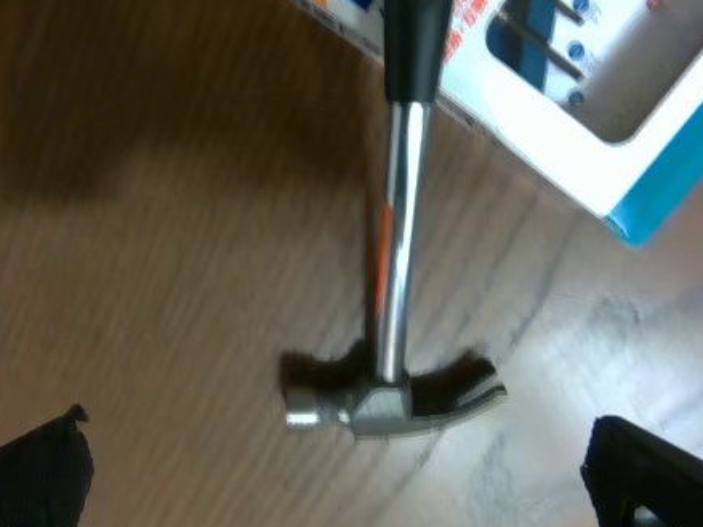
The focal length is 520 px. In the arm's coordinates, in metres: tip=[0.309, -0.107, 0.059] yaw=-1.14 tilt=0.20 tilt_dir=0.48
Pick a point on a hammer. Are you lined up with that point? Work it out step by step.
Hammer: pixel (357, 391)
Spot straight below the gripper: (336, 328)
Offset right in the picture ≈ 0.007 m
Offset up in the picture ≈ -0.019 m
Picture right, in the arm's axes = (cos(yaw), sin(yaw)) = (cos(-1.14), sin(-1.14)) = (0.418, -0.909)
Picture up, in the arm's axes = (-sin(yaw), cos(yaw)) = (0.909, 0.418)
Move = offset right × picture right + offset up × picture up = 0.007 × (0.418, -0.909) + (-0.019) × (0.909, 0.418) = (-0.014, -0.014) m
Goal = tip + move = (0.309, -0.107) + (-0.014, -0.014) = (0.295, -0.121) m
Length of the move = √((-0.014)² + (-0.014)²) = 0.01980 m
Lined up (within 0.02 m)? 0.01980 < 0.02, so yes
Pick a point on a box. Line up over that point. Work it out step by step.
Box: pixel (614, 77)
Spot straight below the gripper: (336, 328)
Offset right in the picture ≈ 0.070 m
Offset up in the picture ≈ 0.074 m
Picture right, in the arm's axes = (cos(yaw), sin(yaw)) = (cos(-1.14), sin(-1.14)) = (0.418, -0.909)
Picture up, in the arm's axes = (-sin(yaw), cos(yaw)) = (0.909, 0.418)
Move = offset right × picture right + offset up × picture up = 0.070 × (0.418, -0.909) + 0.074 × (0.909, 0.418) = (0.097, -0.033) m
Goal = tip + move = (0.309, -0.107) + (0.097, -0.033) = (0.406, -0.140) m
Length of the move = √(0.097² + (-0.033)²) = 0.102 m
Already lined up (within 0.02 m)? 0.102 ≥ 0.02, so no
